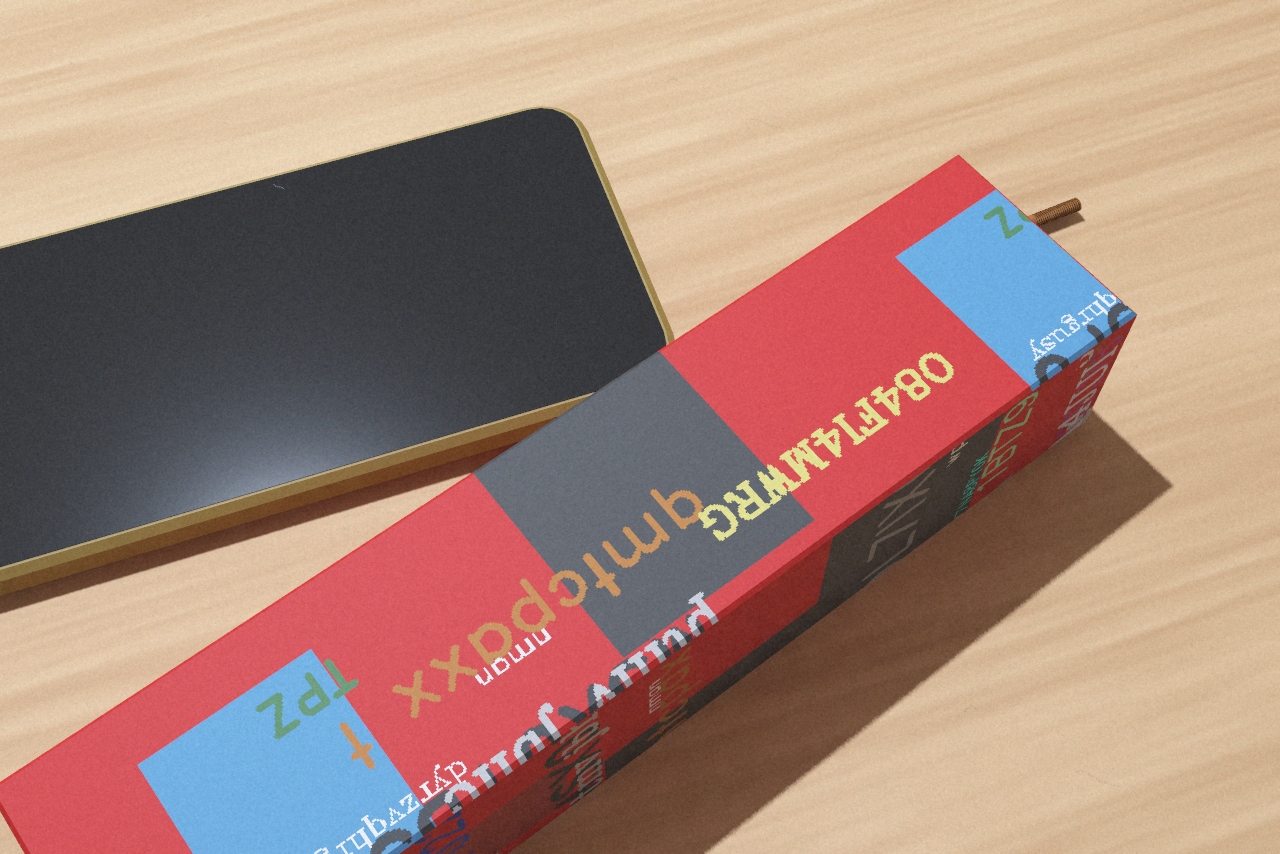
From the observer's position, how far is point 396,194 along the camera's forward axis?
324 mm

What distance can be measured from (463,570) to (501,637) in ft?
0.043

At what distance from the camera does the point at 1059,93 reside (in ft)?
1.140

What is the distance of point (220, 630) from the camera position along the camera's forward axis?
28.5cm

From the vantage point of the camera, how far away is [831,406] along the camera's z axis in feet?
0.865

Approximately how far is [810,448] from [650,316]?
0.061 meters

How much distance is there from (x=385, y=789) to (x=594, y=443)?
0.214 feet

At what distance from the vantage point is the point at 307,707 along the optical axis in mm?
238

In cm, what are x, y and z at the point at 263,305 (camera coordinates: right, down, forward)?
(-7.4, -2.4, 31.0)

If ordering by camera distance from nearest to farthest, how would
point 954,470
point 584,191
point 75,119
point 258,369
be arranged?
point 954,470, point 258,369, point 584,191, point 75,119

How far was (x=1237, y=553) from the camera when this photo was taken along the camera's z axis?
292mm

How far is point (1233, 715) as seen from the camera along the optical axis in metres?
0.276

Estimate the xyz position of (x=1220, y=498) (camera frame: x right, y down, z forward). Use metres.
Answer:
(0.109, 0.013, 0.298)

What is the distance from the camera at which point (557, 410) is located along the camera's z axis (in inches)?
11.78

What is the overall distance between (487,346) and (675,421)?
0.058m

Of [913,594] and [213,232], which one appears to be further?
[213,232]

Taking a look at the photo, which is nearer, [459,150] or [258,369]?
[258,369]

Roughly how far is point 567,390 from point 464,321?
2.6 centimetres

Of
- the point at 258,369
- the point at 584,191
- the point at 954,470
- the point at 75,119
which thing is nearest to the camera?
the point at 954,470

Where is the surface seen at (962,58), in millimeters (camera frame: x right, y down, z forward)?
(72, -82, 353)

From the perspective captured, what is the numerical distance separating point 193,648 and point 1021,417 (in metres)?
0.152

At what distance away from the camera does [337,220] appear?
32.1 cm
